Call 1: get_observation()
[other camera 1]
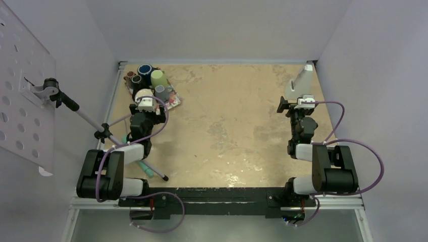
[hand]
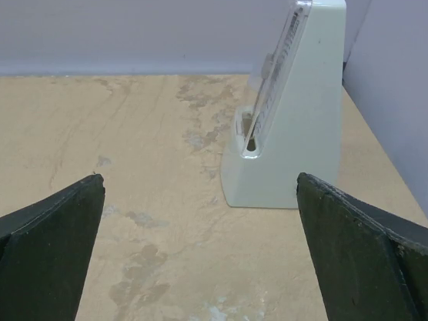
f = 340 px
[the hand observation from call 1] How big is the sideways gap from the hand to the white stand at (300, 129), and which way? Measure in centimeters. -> 8.5 cm right.
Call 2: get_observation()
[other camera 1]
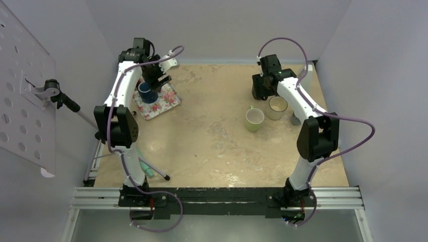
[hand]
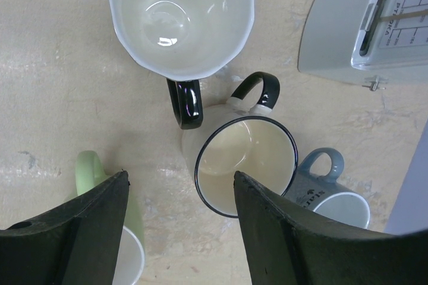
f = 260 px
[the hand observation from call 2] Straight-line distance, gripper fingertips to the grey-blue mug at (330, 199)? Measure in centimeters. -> 16.2 cm.
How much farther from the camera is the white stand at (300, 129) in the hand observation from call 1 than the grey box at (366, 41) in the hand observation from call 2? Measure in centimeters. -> 6.6 cm.
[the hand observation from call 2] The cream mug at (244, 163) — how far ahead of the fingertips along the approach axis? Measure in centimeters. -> 10.6 cm.
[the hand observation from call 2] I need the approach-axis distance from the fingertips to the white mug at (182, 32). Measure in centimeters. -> 16.7 cm.
